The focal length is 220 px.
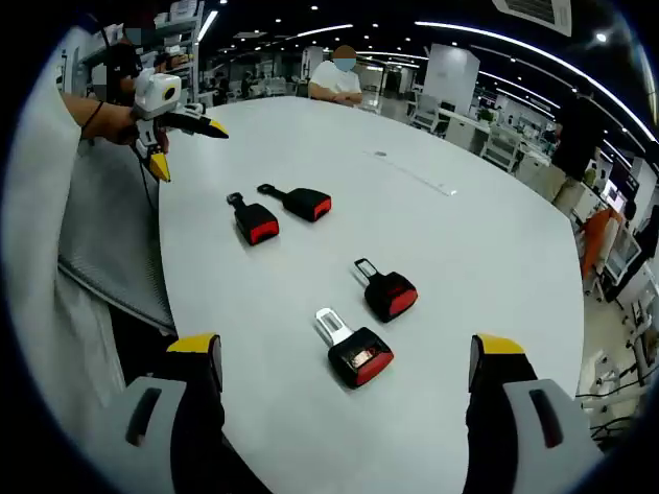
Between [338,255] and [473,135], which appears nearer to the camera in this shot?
[338,255]

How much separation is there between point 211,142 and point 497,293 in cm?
94.6

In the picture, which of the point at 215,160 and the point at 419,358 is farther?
the point at 215,160

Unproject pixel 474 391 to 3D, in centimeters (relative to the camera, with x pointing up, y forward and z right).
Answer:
(-6.4, 6.7, 6.4)

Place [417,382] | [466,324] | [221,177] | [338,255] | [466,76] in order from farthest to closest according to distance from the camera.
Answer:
[466,76] → [221,177] → [338,255] → [466,324] → [417,382]

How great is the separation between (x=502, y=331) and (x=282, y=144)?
74.0 centimetres

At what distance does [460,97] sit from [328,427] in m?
5.651

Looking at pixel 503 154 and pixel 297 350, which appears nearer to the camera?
pixel 297 350

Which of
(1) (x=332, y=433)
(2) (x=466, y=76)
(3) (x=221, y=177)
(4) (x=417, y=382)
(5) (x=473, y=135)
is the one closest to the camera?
(1) (x=332, y=433)

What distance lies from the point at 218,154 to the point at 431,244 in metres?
0.643

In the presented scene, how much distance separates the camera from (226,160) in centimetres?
55.0

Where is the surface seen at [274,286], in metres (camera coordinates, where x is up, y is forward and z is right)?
(-0.049, 0.266, -0.069)

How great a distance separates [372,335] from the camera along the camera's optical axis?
0.649 ft

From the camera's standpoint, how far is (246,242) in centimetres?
31.8

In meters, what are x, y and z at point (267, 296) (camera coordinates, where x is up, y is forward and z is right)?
(-0.059, 0.256, -0.074)

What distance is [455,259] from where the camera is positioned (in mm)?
327

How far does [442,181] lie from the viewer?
561 mm

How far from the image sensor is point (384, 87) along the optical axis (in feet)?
13.469

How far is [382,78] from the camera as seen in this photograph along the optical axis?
4018 mm

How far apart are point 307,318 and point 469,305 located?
0.729ft

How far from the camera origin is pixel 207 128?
30.1 centimetres

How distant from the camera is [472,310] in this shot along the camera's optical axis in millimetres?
253

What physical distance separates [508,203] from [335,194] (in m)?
0.576
